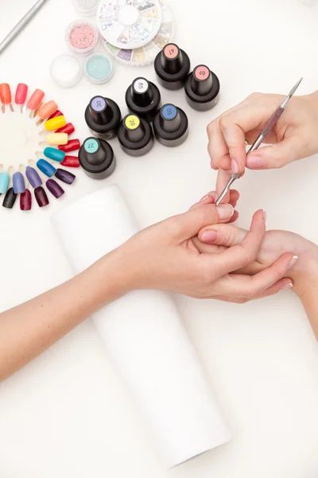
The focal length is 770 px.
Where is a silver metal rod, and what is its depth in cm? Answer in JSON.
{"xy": [261, 137], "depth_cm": 61.3}
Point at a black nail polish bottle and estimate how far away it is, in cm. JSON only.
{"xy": [172, 67], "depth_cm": 66.9}
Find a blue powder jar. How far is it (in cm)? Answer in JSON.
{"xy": [98, 68], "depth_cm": 69.9}
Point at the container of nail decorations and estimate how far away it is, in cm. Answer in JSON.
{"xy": [81, 37], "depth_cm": 70.5}
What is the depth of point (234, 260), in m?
0.607
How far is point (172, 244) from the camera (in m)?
0.616
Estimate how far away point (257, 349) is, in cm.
64.7
